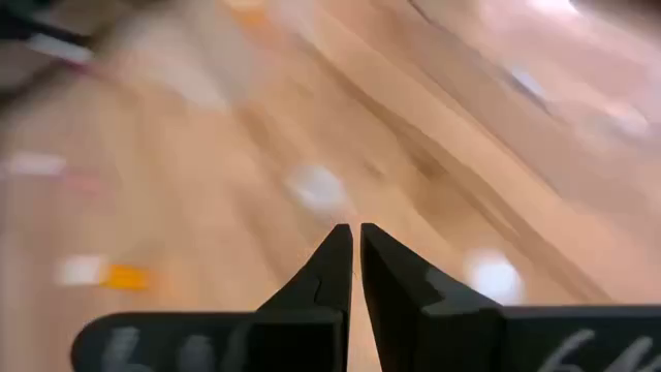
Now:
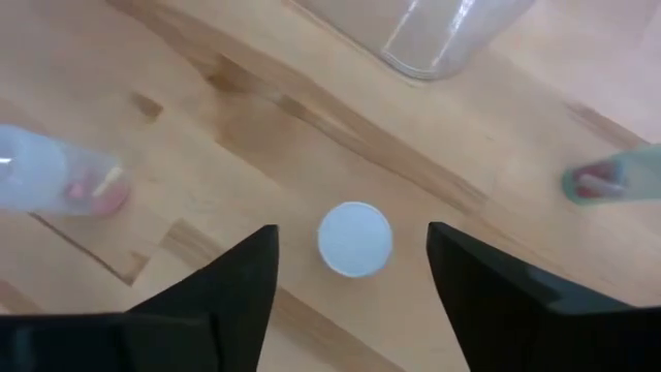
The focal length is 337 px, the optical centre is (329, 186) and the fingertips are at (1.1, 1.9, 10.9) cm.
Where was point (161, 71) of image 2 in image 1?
[389, 154]
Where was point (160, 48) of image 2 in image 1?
[392, 140]
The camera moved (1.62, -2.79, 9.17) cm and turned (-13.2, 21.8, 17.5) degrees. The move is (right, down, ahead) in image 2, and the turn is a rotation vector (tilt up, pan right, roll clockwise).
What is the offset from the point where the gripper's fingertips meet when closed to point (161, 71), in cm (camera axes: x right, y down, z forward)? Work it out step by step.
Match in image 1: (389, 154)
Lens distortion: small
Corrected for the turn = (389, 154) rotated by (13.2, -21.8, -17.5) degrees = (234, 74)
Disparity in x = 234 - 161 = 73 px
Pixels from centre = 234 - 329 = -95 px
Depth = (focal length × move right - pixels from centre × move ahead) / disparity = (337 × 1.62 - (-95) × 9.17) / 73 = (545.94 - (-871.15)) / 73 = 1417.09 / 73 = 19.4 cm
Right of the camera = (x - centre x) × depth / focal length = (161 - 329) × 19.4 / 337 = -9.7 cm
Down from the camera = (y - centre y) × depth / focal length = (71 - 186) × 19.4 / 337 = -6.6 cm
From the fingertips = (right, down, depth) - fingertips = (-9.7, -6.6, 19.4) - (1.1, 1.9, 10.9) = (-10.8, -8.5, 8.5) cm
Between the fingers? no
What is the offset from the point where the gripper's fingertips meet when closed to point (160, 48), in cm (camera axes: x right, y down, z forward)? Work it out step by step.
Match in image 1: (392, 140)
Lens distortion: small
Corrected for the turn = (392, 140) rotated by (13.2, -21.8, -17.5) degrees = (233, 58)
Disparity in x = 233 - 160 = 73 px
Pixels from centre = 233 - 329 = -96 px
Depth = (focal length × move right - pixels from centre × move ahead) / disparity = (337 × 1.62 - (-96) × 9.17) / 73 = (545.94 - (-880.32)) / 73 = 1426.26 / 73 = 19.5 cm
Right of the camera = (x - centre x) × depth / focal length = (160 - 329) × 19.5 / 337 = -9.8 cm
Down from the camera = (y - centre y) × depth / focal length = (48 - 186) × 19.5 / 337 = -8.0 cm
From the fingertips = (right, down, depth) - fingertips = (-9.8, -8.0, 19.5) - (1.1, 1.9, 10.9) = (-10.9, -9.9, 8.6) cm
Between the fingers? no
